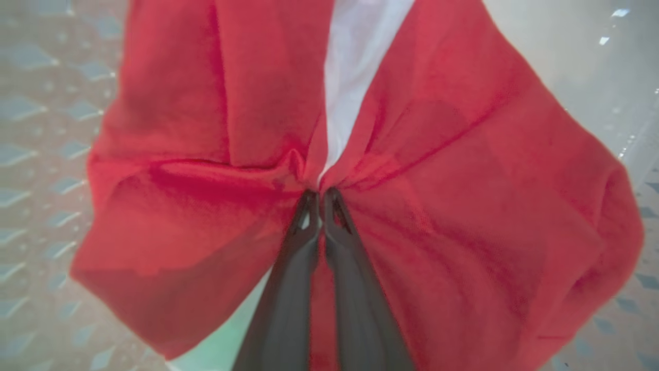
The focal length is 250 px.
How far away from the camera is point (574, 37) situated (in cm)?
9.6

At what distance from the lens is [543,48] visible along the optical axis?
0.098 m

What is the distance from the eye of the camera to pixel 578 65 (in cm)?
9.8

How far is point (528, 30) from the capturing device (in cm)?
9.6

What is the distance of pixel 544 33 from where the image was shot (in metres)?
0.096

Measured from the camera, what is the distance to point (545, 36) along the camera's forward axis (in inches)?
3.81
